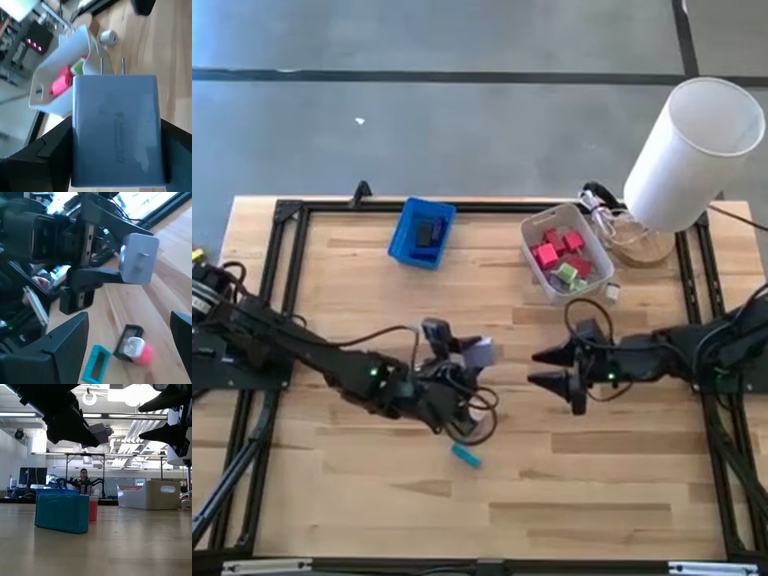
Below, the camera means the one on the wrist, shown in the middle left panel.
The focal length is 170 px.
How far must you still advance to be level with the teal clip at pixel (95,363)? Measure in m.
0.133 m
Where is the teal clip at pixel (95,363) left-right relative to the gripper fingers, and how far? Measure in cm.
left by 4.7 cm
